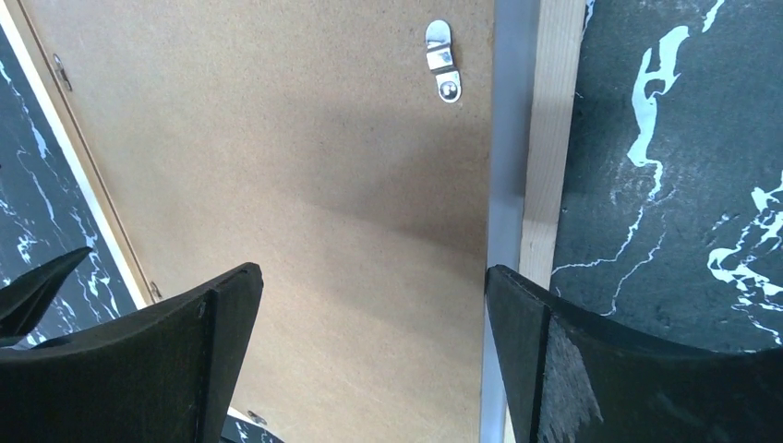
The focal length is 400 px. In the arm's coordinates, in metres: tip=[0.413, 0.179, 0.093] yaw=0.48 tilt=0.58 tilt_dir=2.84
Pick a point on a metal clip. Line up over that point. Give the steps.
Metal clip: pixel (439, 29)
Spot straight below the gripper: (409, 229)
Gap right in the picture ≈ 0.010 m
Gap up in the picture ≈ 0.080 m
Picture right, in the arm's axes = (cos(yaw), sin(yaw)) = (cos(0.48), sin(0.48)) = (0.887, 0.462)
Picture up, in the arm's axes = (-sin(yaw), cos(yaw)) = (-0.462, 0.887)
Move = gap right × picture right + gap up × picture up = 0.010 × (0.887, 0.462) + 0.080 × (-0.462, 0.887) = (-0.028, 0.076) m
Target = tip + move = (0.413, 0.179) + (-0.028, 0.076) = (0.385, 0.255) m
Length of the move = √((-0.028)² + 0.076²) = 0.081 m
Lined up before moving (within 0.02 m)? 0.081 ≥ 0.02, so no
